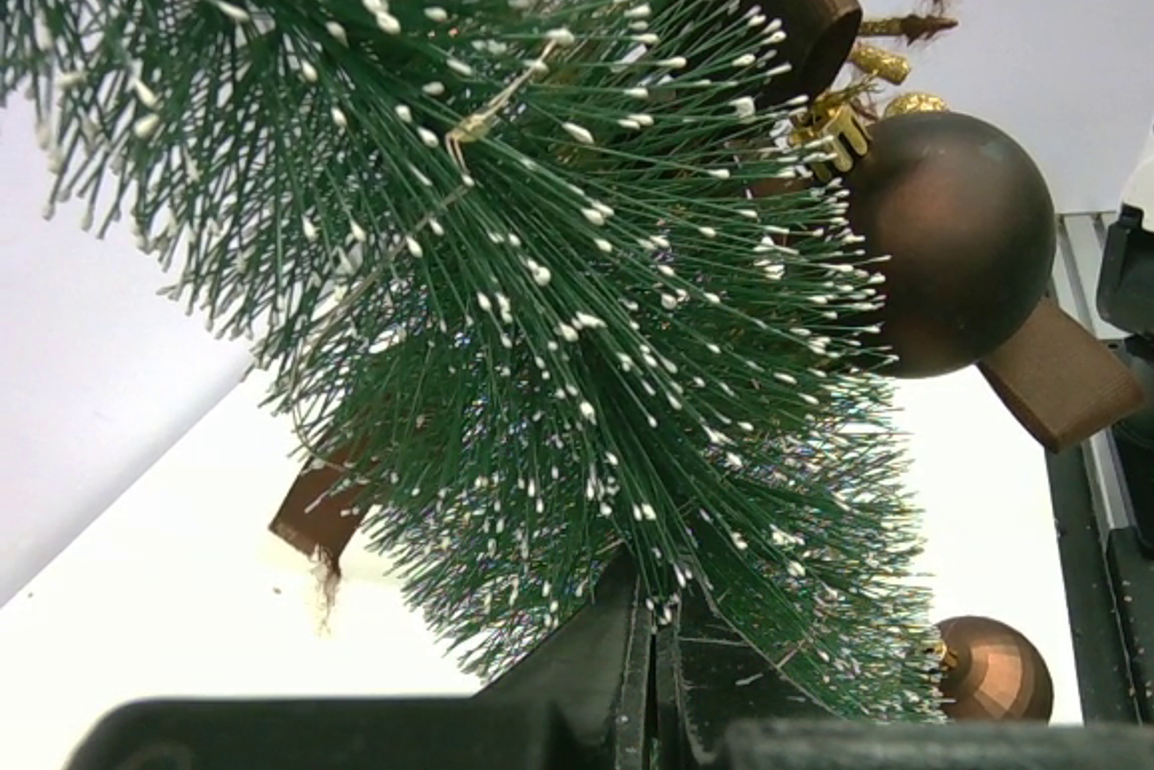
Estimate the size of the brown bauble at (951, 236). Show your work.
Real size ≈ 4.6 cm
Edge pixels: (942, 112), (961, 365)
Apparent size = √((961 − 942)² + (365 − 112)²) = 254 px
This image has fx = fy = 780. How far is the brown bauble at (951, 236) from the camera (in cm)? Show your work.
Depth = focal length × real size / apparent size = 780 × 4.6 / 254 = 14.1 cm
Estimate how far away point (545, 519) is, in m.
0.127
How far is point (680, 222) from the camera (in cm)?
10.6
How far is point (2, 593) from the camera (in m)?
0.566
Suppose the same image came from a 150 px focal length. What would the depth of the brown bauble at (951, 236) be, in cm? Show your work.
Depth = focal length × real size / apparent size = 150 × 4.6 / 254 = 2.7 cm
